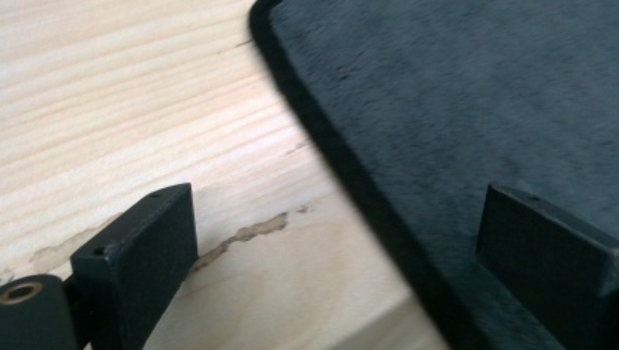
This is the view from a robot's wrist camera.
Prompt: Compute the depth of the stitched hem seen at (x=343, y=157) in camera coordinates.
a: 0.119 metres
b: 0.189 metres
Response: a

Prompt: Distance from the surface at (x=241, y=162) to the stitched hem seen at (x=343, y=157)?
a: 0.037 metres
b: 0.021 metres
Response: a

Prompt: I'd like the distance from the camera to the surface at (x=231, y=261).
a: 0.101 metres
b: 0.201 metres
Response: a

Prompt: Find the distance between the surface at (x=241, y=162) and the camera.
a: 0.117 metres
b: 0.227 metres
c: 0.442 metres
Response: a

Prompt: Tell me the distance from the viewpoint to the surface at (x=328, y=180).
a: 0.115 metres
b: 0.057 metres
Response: a

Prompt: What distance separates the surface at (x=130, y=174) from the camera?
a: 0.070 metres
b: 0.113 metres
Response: b

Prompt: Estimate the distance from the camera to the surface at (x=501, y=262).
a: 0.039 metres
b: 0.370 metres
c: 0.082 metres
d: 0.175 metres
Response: c

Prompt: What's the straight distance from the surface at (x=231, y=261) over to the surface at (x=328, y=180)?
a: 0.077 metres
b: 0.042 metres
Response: b

